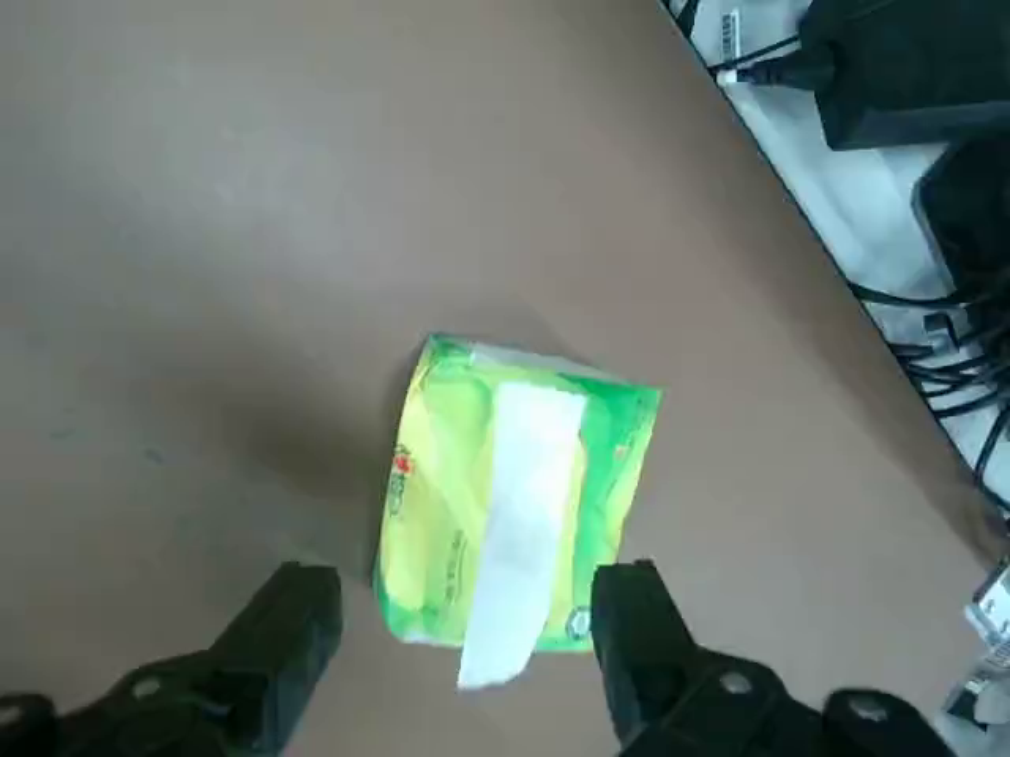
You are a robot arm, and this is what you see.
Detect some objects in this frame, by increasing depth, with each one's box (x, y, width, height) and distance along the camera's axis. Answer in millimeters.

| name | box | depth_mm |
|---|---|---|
| green tissue packet | [374, 336, 287, 315] | 256 |
| black power adapter | [735, 0, 275, 150] | 304 |

